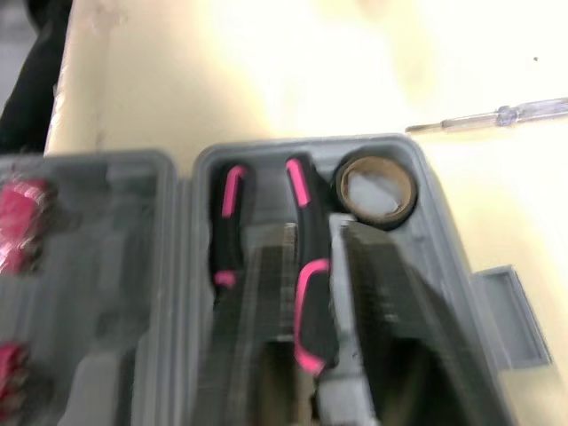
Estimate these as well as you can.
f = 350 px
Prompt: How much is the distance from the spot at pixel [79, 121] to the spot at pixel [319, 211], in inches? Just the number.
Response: 6.3

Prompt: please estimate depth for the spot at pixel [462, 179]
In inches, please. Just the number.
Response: 7.3

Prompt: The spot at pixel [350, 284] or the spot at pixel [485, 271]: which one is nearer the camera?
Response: spot at pixel [350, 284]

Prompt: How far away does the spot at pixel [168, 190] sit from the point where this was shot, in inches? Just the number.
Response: 6.5

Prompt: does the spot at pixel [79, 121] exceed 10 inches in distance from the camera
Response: No

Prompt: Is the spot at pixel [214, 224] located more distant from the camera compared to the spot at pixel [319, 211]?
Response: Yes

